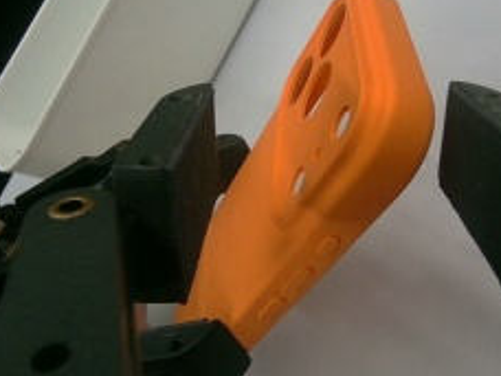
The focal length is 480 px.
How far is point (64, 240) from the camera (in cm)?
6.5
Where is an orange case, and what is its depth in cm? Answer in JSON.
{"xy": [332, 161], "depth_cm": 9.7}
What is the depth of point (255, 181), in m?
0.16
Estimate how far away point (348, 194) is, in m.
0.10
